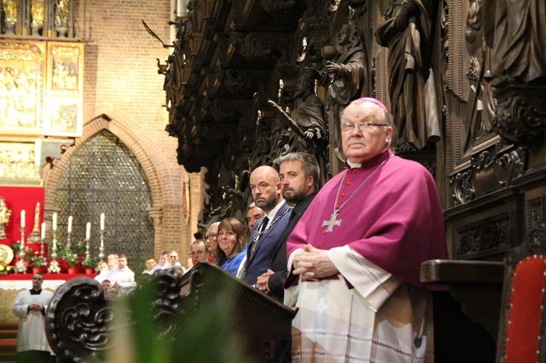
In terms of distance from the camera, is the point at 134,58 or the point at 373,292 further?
the point at 134,58

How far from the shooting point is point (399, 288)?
12.0ft

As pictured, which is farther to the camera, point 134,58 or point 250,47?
point 134,58

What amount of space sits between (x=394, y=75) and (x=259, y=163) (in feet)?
19.7

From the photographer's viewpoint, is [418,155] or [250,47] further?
[250,47]

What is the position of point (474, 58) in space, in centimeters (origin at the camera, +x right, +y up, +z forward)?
(116, 71, 488)

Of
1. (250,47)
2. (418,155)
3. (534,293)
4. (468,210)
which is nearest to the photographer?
(534,293)

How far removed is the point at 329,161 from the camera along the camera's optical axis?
799 cm

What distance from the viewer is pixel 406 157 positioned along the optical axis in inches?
217

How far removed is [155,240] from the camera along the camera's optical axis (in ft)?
80.3

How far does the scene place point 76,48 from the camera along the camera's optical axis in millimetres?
23531

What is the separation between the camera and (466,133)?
499 cm

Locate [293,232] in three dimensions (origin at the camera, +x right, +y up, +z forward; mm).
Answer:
(101, -247, 4145)

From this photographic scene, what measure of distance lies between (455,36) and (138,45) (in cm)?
2097

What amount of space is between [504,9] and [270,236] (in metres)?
2.13

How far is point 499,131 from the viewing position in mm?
3787

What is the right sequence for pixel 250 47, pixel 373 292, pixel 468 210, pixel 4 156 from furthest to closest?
pixel 4 156
pixel 250 47
pixel 468 210
pixel 373 292

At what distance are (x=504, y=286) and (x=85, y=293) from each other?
1.55 meters

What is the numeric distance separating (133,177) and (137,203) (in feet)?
2.67

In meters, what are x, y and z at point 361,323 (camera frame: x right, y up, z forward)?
(0.38, -0.60, 3.62)

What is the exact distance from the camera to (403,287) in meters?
3.66

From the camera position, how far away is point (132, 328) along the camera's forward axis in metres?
1.47

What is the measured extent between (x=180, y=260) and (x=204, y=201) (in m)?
5.52
